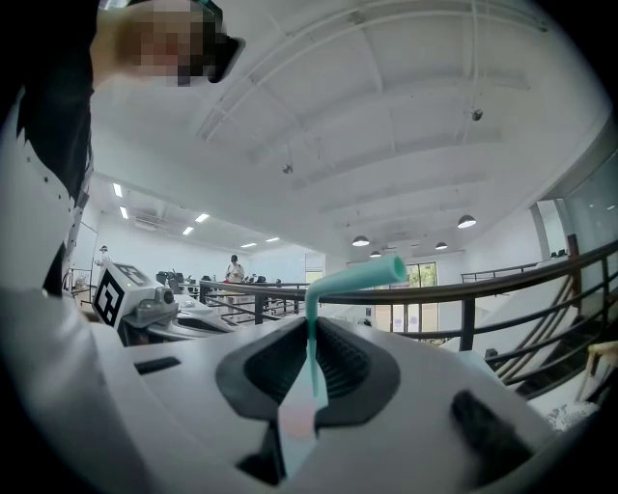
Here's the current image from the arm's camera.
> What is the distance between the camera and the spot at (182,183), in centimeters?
203.2 centimeters, roughly.
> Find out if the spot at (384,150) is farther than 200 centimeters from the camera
yes
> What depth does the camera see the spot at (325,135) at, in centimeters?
255.1 centimeters.
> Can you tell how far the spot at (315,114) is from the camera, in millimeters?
Looks like 2067 millimeters.
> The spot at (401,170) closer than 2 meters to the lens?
no
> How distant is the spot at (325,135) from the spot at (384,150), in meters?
Close to 1.431 meters.
